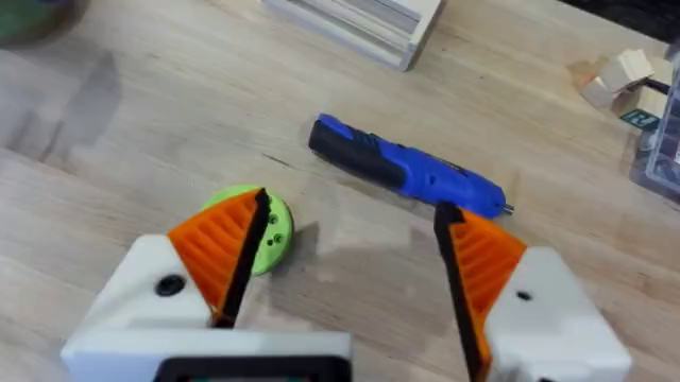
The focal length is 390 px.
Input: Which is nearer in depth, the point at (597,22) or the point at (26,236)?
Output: The point at (26,236)
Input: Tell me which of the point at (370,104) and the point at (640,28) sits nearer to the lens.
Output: The point at (370,104)
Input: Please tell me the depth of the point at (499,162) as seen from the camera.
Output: 16.5 in
